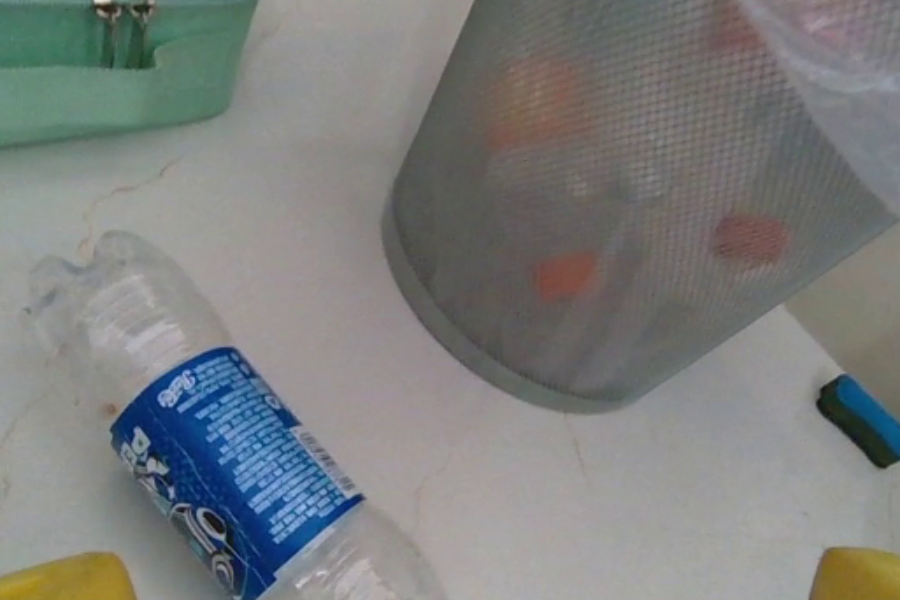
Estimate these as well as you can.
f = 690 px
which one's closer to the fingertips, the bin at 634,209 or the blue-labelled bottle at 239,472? the blue-labelled bottle
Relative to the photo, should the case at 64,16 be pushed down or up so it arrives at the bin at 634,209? down
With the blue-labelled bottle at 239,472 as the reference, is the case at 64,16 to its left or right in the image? left
